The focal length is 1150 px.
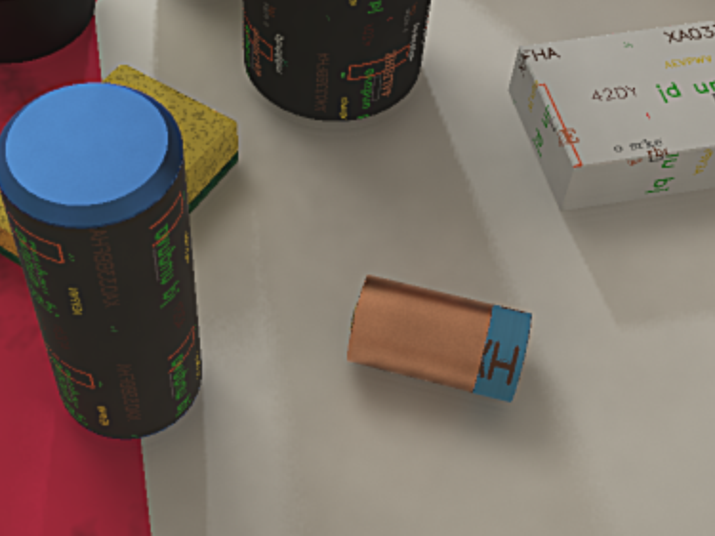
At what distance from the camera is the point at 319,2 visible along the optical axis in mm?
439

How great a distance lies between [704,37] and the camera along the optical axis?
505 millimetres

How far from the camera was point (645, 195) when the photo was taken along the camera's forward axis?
1.593ft

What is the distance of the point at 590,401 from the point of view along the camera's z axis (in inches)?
16.97

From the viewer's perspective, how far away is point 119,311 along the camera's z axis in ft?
1.107

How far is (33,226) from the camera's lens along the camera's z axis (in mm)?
306

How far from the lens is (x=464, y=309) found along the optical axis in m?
0.411
